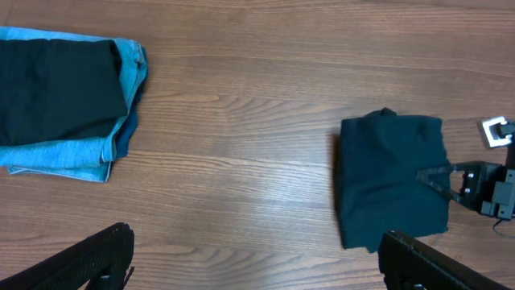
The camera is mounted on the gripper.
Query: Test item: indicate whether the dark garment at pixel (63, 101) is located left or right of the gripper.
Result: From what I can see, left.
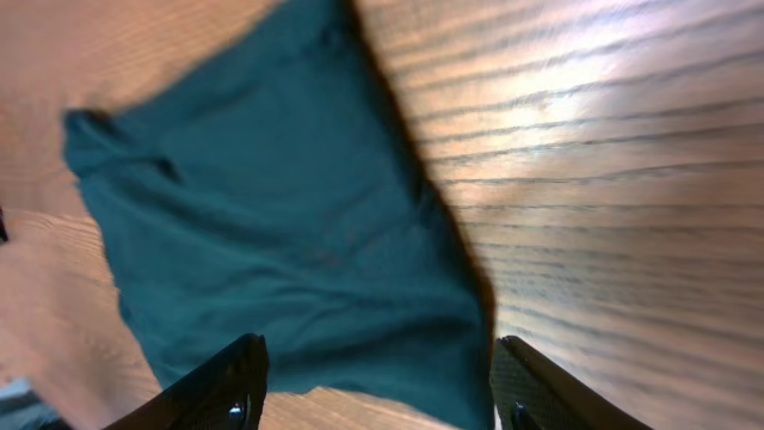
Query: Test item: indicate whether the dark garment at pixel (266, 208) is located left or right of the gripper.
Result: From what I can see, left.
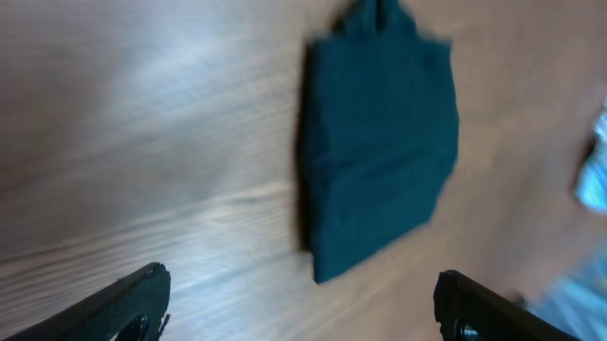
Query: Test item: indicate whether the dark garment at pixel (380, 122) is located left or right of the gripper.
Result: From what I can see, right.
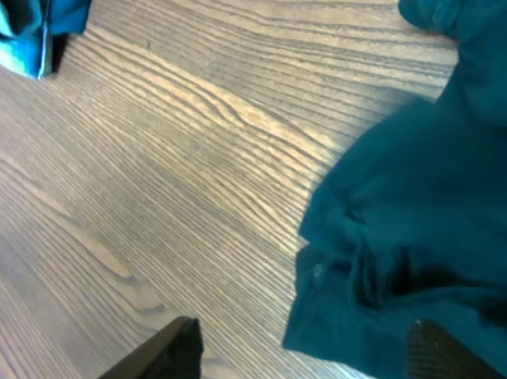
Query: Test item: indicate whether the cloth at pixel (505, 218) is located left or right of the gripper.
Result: From what I can see, right.
